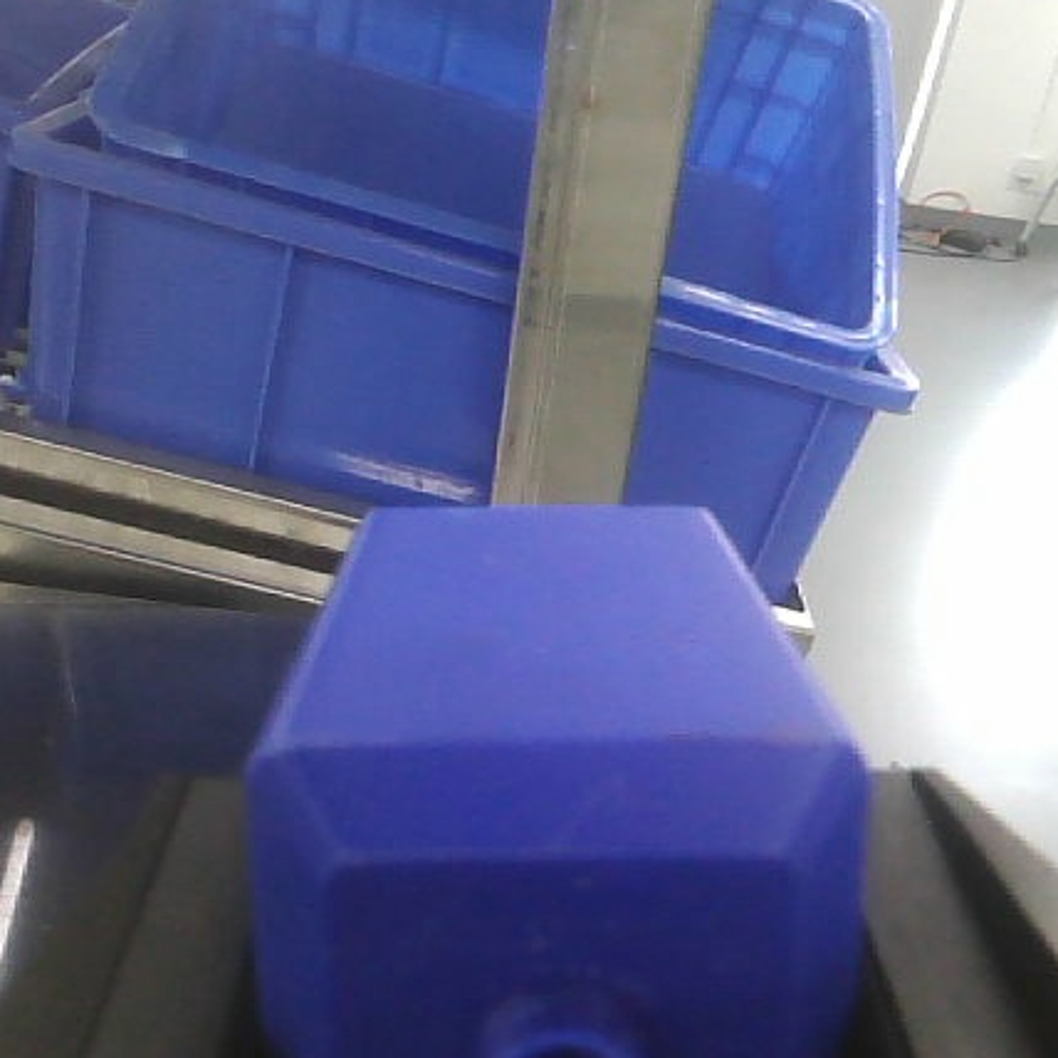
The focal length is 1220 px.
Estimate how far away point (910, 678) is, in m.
2.150
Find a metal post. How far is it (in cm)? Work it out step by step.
Position in the image: (626, 45)
Edge pixels: (526, 224), (666, 244)
Apparent size = sqrt((666 - 526)**2 + (244 - 224)**2) = 141 px
True size ~ 6.2 cm
Distance from the camera = focal length * true size / apparent size = 1220 * 6.2 / 141 = 53.6 cm
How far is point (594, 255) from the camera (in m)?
0.539
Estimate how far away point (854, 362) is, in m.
0.634
